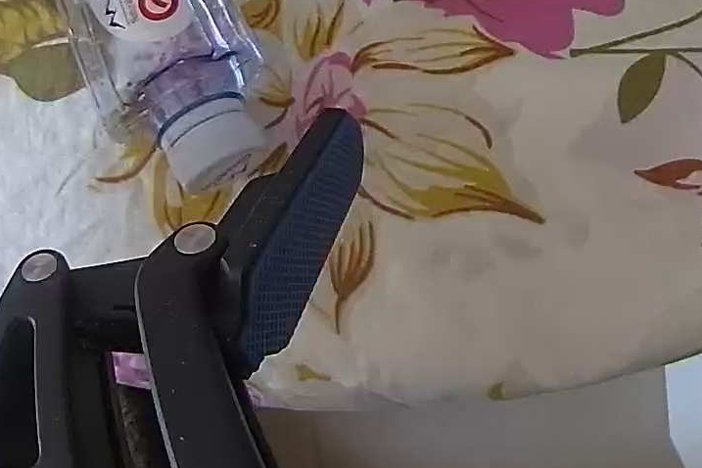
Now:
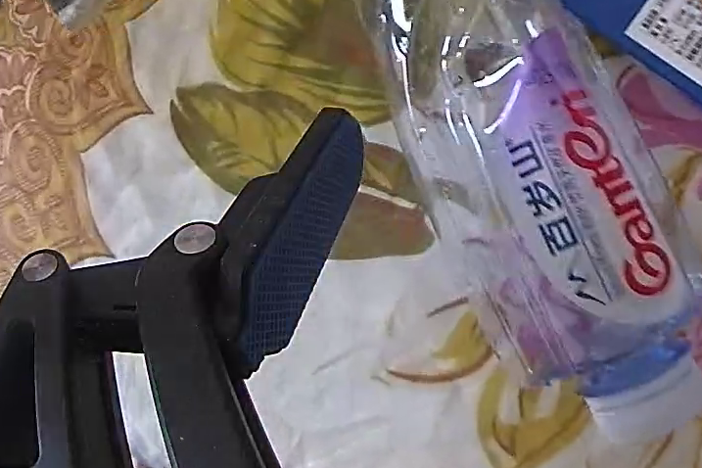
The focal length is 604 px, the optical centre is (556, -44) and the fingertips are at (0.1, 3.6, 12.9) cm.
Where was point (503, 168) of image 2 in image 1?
out of view
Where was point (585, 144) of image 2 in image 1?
out of view
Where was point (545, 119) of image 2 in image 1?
out of view
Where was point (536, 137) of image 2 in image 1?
out of view
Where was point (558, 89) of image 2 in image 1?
out of view
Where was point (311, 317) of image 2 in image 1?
[51, 150]
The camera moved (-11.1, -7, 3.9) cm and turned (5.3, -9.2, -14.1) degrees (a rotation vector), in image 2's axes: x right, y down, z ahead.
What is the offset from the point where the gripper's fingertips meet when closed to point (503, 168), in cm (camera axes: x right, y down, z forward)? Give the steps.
Same point in image 1: out of view, so can't triangulate
Depth ≈ 13.2 cm
Right of the camera ≈ -1.2 cm
Down from the camera ≈ 4.8 cm
From the fingertips = (right, down, depth) - fingertips = (-1.2, 4.8, 13.2) - (0.1, 3.6, 12.9) = (-1.3, 1.2, 0.3) cm
If I closed now, would that point be between the fingertips? maybe
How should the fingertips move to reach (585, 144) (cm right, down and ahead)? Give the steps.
Same point in image 1: out of view, so can't triangulate
Depth ≈ 13.4 cm
Right of the camera = (x - centre x) * depth / focal length = (585 - 556) * 13.4 / 604 = 0.6 cm
Down from the camera = (y - centre y) * depth / focal length = (144 - (-44)) * 13.4 / 604 = 4.2 cm
From the fingertips = (right, down, depth) - fingertips = (0.6, 4.2, 13.4) - (0.1, 3.6, 12.9) = (0.5, 0.6, 0.5) cm
If I closed now, would that point be between the fingertips? yes
